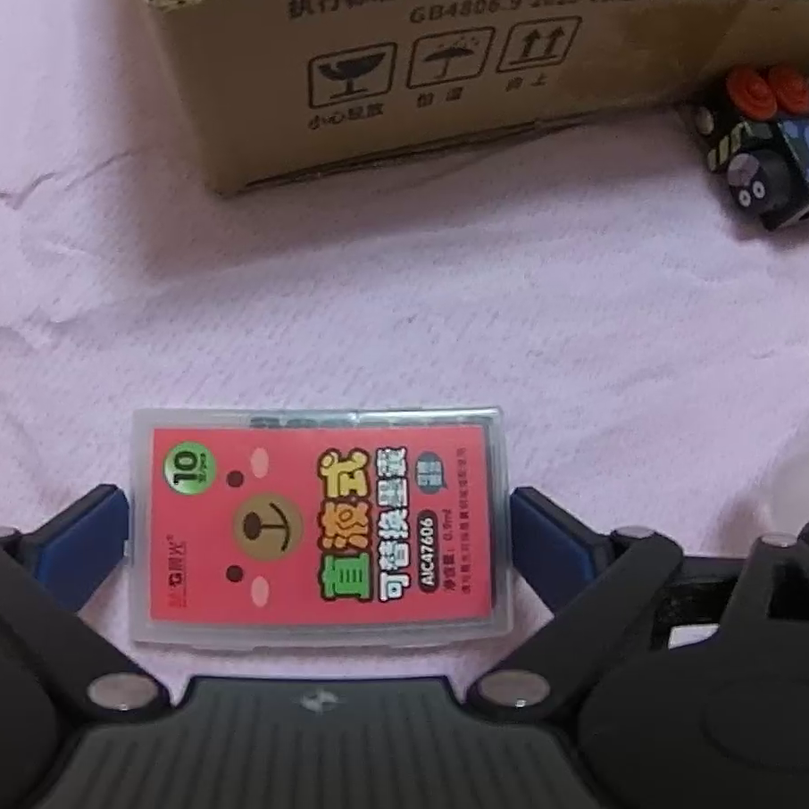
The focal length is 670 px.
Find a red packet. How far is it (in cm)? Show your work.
Position in the image: (293, 529)
Edge pixels: (320, 413), (320, 645)
Span in pixels = 645 - 413 = 232 px
Physical span ≈ 5.1 cm
Distance from the camera = focal length × physical span / span in pixels = 670 × 5.1 / 232 = 14.7 cm
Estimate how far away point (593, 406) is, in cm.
16.4
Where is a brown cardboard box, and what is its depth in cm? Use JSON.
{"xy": [313, 65], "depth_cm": 13.4}
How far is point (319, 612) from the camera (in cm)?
13.1
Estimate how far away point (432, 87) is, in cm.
15.4
